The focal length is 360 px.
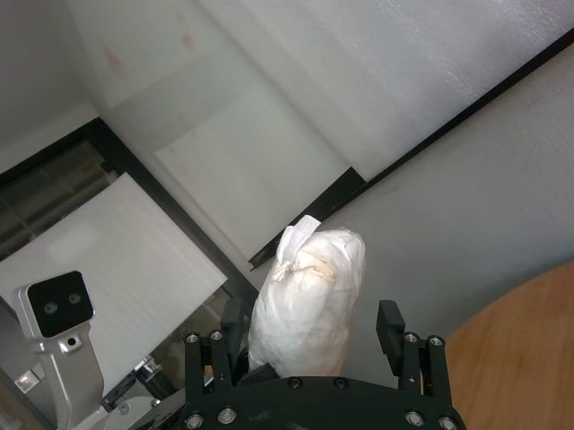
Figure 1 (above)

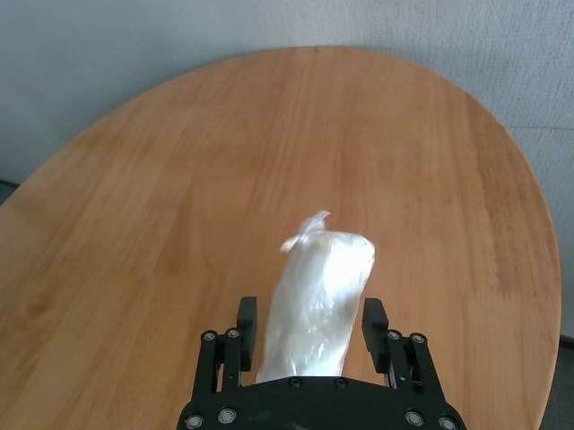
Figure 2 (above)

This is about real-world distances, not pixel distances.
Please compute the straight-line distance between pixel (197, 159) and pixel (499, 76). 35.5 centimetres
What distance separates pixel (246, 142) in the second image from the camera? 38.7 centimetres
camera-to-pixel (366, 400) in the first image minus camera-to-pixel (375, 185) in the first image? -62.0 centimetres
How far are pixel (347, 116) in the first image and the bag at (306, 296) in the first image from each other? 52.4 centimetres
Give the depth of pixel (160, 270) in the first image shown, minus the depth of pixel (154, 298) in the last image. 211.5 centimetres
